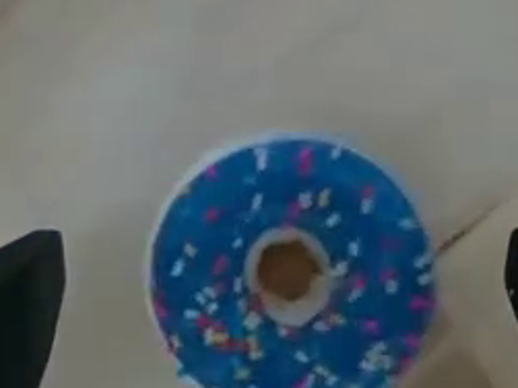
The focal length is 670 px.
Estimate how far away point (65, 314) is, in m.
0.124
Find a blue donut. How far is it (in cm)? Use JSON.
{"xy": [296, 374], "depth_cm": 10.6}
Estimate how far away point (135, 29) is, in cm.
12.4
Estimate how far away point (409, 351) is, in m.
0.108
